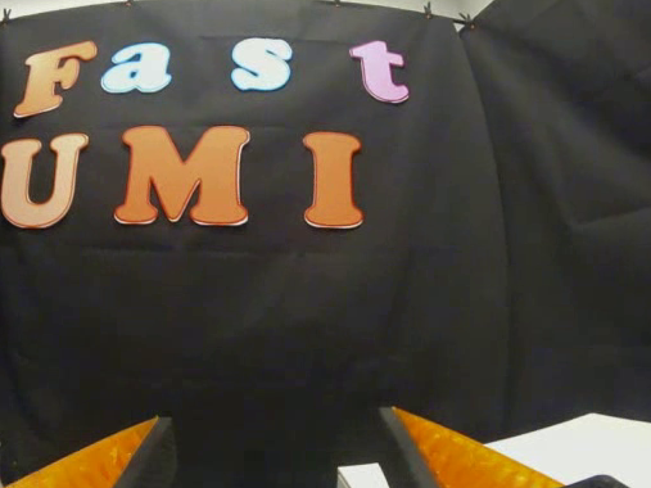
Give the depth of pixel (303,3) relative to the camera. Report lengths in centimeters. Tell me briefly.

Its depth is about 136 cm.

Between pixel (125,177) and pixel (248,221), how far is it in centimeters? Tell me briefly.

Looks like 41 cm.

Tell me the distance between pixel (525,31) and pixel (441,44). Report lengths in centimeters. Tell me briefly.

About 36 cm.

Quick one: depth of pixel (441,44) in centimeters? Tell me briefly.

It's roughly 140 cm from the lens.

Give the depth of pixel (525,31) relative to the camera. Report lengths in centimeters. Tell me briefly.

114 cm from the camera.

How far back from the lens is pixel (521,189) in centimeters? Tell me briefly.

Estimated at 120 cm.

